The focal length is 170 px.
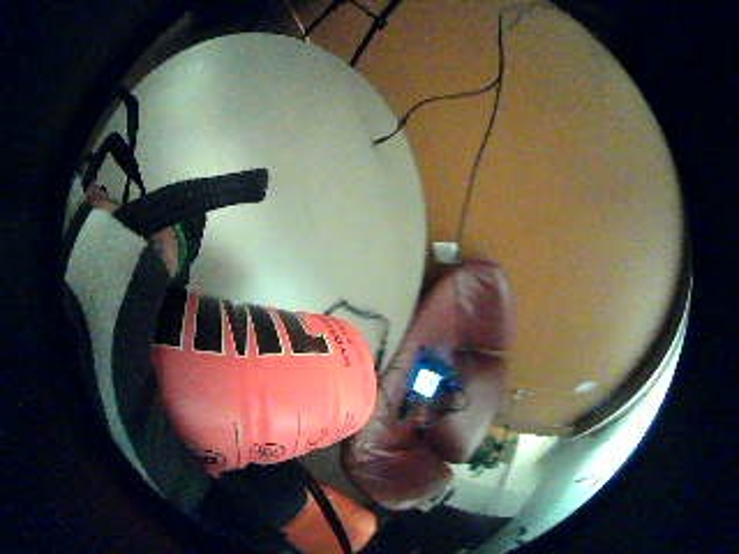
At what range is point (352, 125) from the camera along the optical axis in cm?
32.9

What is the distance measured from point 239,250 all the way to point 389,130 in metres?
0.492

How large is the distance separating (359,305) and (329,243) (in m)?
0.162

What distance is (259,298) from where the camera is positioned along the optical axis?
234 mm

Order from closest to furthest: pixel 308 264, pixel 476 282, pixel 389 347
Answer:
pixel 308 264 → pixel 389 347 → pixel 476 282

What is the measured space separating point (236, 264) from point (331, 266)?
168 millimetres

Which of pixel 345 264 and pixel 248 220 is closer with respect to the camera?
pixel 248 220

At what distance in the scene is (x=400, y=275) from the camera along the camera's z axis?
51.1 cm

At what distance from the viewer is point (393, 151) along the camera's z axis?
448 millimetres

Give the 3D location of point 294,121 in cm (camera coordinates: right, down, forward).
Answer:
(-14.5, -26.3, 23.4)

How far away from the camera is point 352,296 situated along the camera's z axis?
377mm

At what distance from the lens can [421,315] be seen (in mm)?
636

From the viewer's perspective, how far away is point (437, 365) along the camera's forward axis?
23.70 inches

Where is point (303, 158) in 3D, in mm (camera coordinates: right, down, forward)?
(-126, -193, 263)

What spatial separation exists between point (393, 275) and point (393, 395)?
41.6 cm

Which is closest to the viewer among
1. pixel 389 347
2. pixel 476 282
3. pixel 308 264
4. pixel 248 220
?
pixel 248 220

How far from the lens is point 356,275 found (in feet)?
1.255

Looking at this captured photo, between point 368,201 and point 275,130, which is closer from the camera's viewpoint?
point 275,130

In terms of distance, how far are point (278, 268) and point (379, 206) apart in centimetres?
27.9

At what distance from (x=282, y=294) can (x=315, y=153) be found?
0.259 metres

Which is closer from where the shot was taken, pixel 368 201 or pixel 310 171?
pixel 310 171

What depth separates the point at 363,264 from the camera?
1.294ft

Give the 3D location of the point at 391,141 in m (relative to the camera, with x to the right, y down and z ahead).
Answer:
(0.048, -0.365, 0.438)
